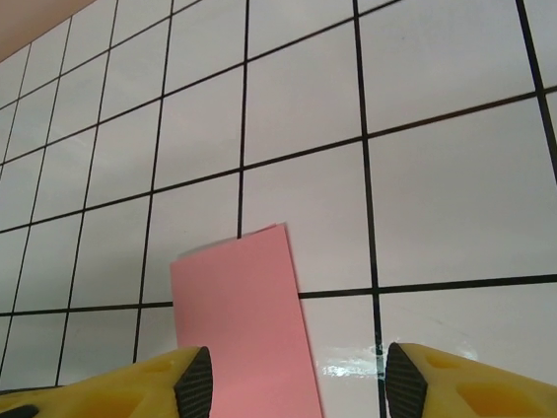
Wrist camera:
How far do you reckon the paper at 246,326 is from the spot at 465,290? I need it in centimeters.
14.0 cm
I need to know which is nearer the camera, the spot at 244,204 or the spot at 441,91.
The spot at 441,91
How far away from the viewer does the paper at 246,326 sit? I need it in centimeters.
26.2 cm
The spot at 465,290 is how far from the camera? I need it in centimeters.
19.9 cm
